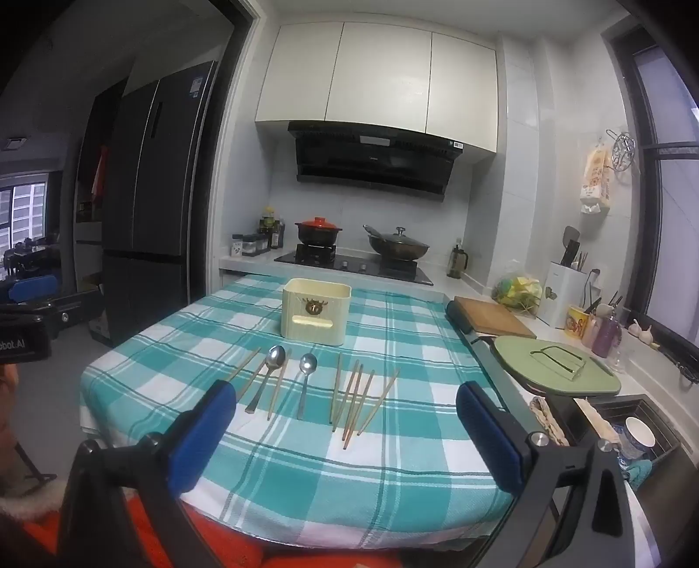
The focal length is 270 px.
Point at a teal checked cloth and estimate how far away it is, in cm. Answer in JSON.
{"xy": [411, 482], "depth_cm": 28.8}
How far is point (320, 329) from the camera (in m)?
0.632
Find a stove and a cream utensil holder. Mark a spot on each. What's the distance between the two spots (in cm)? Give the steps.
Stove: at (323, 257), depth ≈ 135.8 cm
Cream utensil holder: at (314, 306), depth ≈ 61.1 cm
Gap across the image ≈ 24.0 cm
Depth gap = 135.8 - 61.1 = 74.7 cm
Distance = √(gap across the image² + depth gap²) = √(24.0² + 74.7²) = 78.5 cm
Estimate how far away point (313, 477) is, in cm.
28.5
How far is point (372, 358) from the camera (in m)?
0.614
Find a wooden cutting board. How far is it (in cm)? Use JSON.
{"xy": [489, 318], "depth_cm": 75.4}
